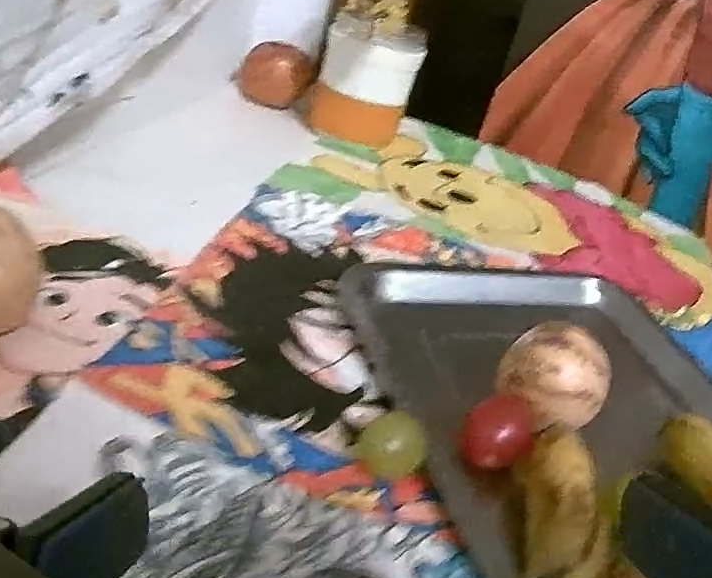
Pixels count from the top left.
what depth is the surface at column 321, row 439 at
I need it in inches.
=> About 11.6 in.
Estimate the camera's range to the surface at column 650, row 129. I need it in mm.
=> The depth is 847 mm.
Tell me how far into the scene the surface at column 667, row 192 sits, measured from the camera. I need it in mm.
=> About 873 mm from the camera.
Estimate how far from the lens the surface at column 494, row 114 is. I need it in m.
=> Roughly 0.896 m from the viewpoint.
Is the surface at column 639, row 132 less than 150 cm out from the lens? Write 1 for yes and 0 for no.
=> 1
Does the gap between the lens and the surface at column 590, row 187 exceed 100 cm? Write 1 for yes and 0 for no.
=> 0
